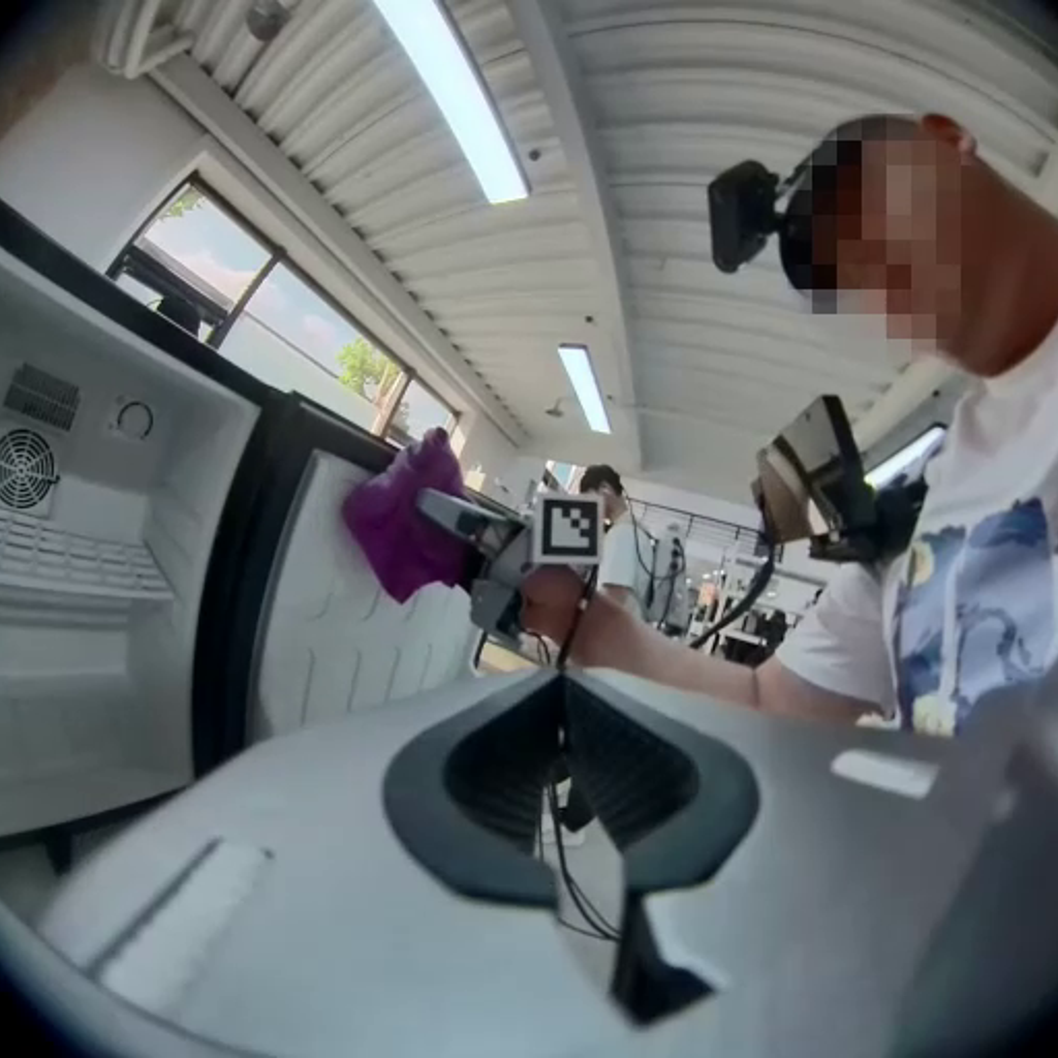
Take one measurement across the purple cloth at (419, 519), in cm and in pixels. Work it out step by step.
Physical span ~ 13.3 cm
Endpoints: (389, 467), (456, 584)
Span in pixels = sqrt((456 - 389)**2 + (584 - 467)**2) = 135 px
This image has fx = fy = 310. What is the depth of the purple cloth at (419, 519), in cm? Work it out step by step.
Distance from the camera = focal length * physical span / span in pixels = 310 * 13.3 / 135 = 30.5 cm
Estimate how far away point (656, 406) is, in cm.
267.1
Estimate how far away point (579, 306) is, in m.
1.860
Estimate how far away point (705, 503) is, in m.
3.583
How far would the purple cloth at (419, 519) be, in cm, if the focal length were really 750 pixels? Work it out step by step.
Distance from the camera = focal length * physical span / span in pixels = 750 * 13.3 / 135 = 73.9 cm
